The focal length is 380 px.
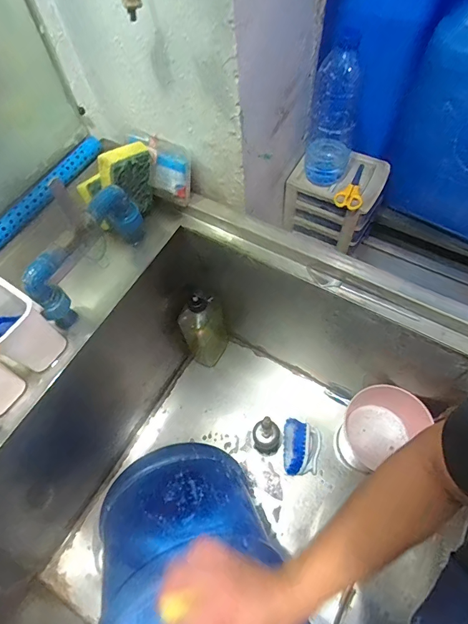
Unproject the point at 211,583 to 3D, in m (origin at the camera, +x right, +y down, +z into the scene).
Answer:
(-0.024, 0.295, 0.417)

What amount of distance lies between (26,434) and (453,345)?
0.82 m

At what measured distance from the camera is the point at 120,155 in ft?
1.80

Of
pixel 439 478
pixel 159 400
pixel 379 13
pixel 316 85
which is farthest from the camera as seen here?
pixel 159 400

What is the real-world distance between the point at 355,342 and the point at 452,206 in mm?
414

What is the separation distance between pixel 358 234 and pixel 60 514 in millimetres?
865

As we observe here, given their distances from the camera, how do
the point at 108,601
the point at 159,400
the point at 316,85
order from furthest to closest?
1. the point at 159,400
2. the point at 316,85
3. the point at 108,601

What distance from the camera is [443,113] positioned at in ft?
2.20

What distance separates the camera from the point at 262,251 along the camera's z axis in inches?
23.27

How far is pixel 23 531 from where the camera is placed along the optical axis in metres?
0.81

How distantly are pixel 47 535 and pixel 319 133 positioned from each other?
973mm

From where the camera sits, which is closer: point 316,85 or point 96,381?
point 316,85

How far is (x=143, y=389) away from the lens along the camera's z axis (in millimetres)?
917

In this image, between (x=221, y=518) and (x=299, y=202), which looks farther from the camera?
(x=299, y=202)

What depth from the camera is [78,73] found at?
557 millimetres

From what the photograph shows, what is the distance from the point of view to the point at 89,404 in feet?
2.83

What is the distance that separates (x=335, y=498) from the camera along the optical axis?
795 mm

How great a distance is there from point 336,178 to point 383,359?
1.199ft

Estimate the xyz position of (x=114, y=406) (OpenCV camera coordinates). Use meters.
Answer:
(-0.274, 0.217, 0.887)

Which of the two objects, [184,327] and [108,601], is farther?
[184,327]

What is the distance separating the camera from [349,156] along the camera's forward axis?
2.460 feet

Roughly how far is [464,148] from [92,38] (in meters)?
0.63

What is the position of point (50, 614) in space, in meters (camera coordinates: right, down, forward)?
(-0.346, 0.570, 0.731)
